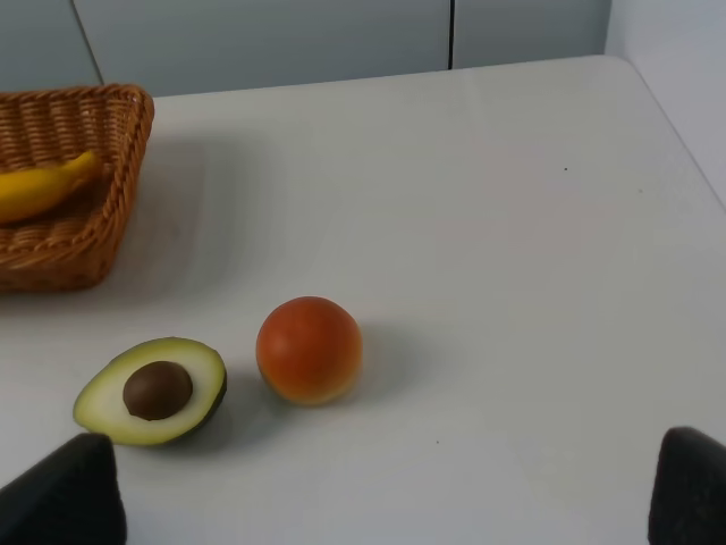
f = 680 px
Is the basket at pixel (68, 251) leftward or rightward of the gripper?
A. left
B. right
A
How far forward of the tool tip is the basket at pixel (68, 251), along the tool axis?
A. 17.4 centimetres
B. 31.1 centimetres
B
